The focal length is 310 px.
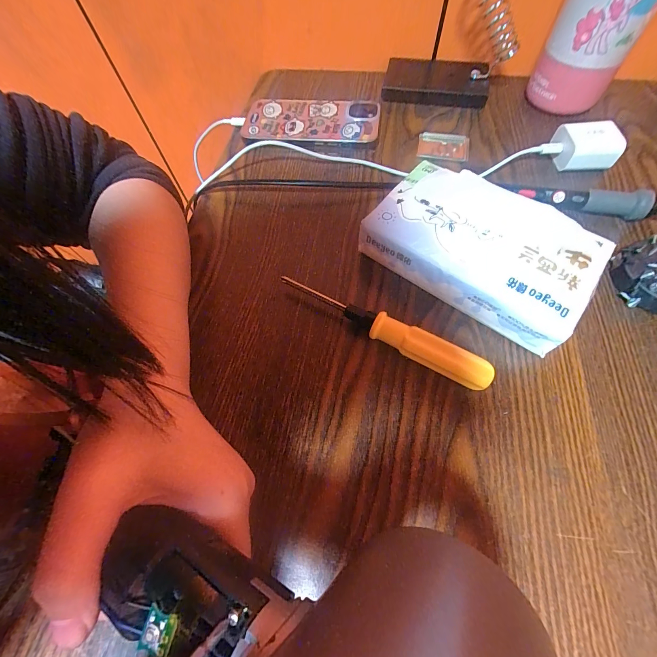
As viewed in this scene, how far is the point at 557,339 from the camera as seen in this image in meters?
0.184

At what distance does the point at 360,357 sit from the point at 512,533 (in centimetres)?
12.9

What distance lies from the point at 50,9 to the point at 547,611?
88.1cm

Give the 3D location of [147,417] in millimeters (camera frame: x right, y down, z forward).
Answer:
(-77, 38, 131)

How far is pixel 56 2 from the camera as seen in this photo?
1.490 feet

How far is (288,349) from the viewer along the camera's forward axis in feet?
0.731

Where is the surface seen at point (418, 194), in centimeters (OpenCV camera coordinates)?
(6.5, -9.6, 22.1)

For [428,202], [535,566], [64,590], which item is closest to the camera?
[64,590]

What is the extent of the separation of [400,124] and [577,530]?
0.354 meters

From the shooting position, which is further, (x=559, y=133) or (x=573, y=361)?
(x=559, y=133)

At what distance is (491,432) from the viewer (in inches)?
7.48

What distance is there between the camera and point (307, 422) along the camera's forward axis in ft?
0.654

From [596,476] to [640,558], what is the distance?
39mm

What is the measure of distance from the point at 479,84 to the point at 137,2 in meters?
0.417

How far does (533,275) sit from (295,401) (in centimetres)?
16.9

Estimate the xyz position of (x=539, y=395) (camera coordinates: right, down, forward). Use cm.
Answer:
(13.6, 4.3, 19.8)

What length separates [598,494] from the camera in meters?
0.172

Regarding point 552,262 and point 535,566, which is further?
point 552,262

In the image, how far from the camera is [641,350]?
20.6 centimetres

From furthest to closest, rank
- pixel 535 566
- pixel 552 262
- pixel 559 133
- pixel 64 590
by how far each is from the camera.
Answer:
pixel 559 133, pixel 552 262, pixel 535 566, pixel 64 590

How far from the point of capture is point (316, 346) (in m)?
0.221

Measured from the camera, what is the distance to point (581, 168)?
0.272 m

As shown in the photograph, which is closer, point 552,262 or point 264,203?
point 552,262
